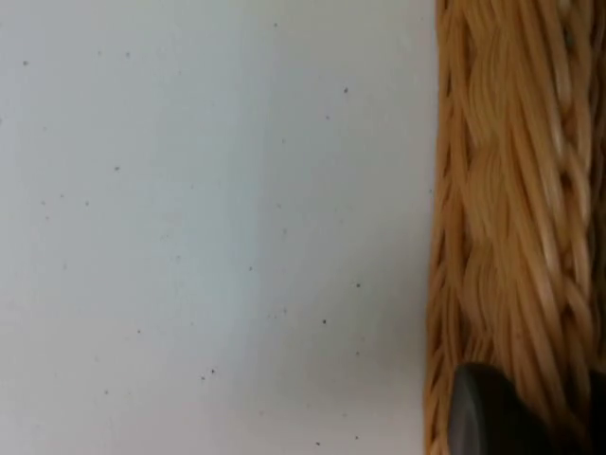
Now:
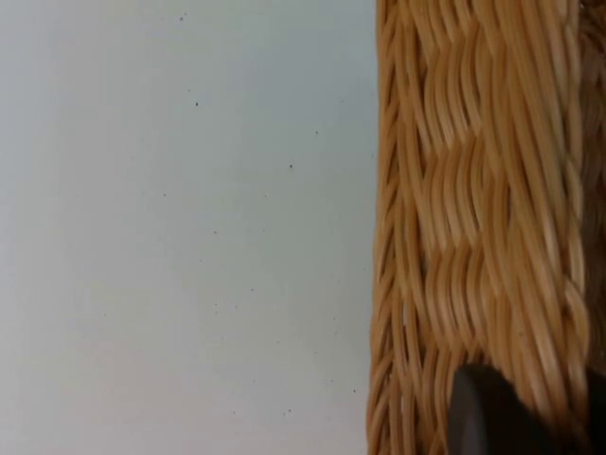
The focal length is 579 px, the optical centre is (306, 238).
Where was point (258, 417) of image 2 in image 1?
[154, 389]
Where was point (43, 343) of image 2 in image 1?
out of view
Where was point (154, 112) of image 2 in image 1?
out of view
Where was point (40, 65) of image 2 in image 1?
out of view
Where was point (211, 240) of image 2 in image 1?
[14, 77]
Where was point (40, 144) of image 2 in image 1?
out of view
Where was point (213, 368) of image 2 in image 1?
[52, 317]
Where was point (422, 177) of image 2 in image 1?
moved
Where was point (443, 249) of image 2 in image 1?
moved
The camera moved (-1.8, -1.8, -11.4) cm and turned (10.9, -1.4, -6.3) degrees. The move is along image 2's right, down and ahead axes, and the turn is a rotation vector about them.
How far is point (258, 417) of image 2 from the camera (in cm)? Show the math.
Match in image 1: (154, 389)
Lens distortion: small
With the camera's turn undone = (154, 389) rotated by (-10.9, 1.4, 6.3) degrees = (136, 494)
Parallax in x = 136 − 258 = -122 px
Pixels from centre = 136 − 306 = -170 px
Depth = (focal length × move right − pixels from centre × move ahead) / parallax = (579 × (-1.8) − (-170) × (-11.4)) / (-122) = (-1042.2 − 1938) / (-122) = -2980.2 / (-122) = 24.4 cm
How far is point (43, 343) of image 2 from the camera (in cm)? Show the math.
Match in image 1: out of view, so can't triangulate
Depth ≈ 21.8 cm
